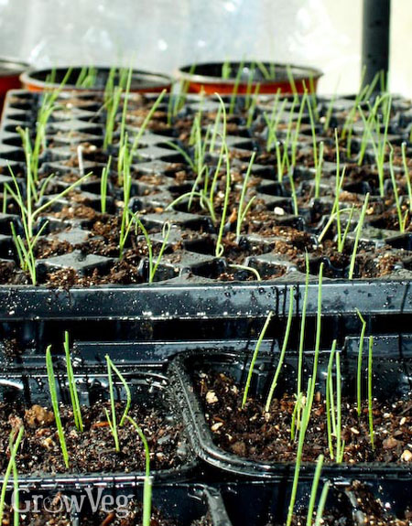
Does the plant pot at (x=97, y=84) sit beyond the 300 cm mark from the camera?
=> No.
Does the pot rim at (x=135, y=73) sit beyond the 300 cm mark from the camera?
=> No.
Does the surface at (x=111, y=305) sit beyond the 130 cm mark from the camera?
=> No.
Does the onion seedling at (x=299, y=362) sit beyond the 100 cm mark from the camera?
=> No.
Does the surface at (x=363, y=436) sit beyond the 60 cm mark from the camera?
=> Yes.
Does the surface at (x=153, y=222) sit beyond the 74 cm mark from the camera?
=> Yes.
